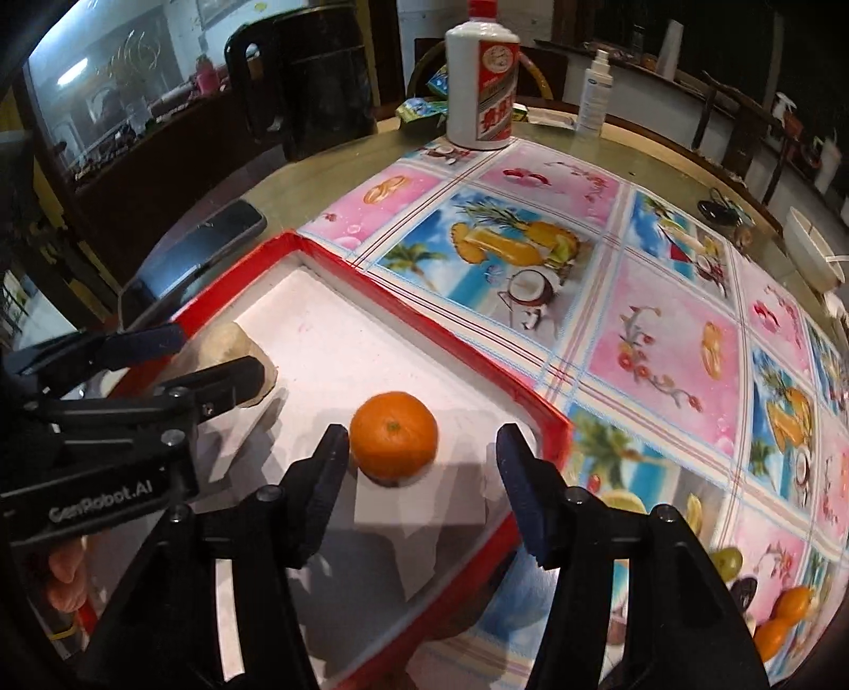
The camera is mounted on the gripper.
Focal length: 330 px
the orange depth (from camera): 119 mm
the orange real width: 38 mm
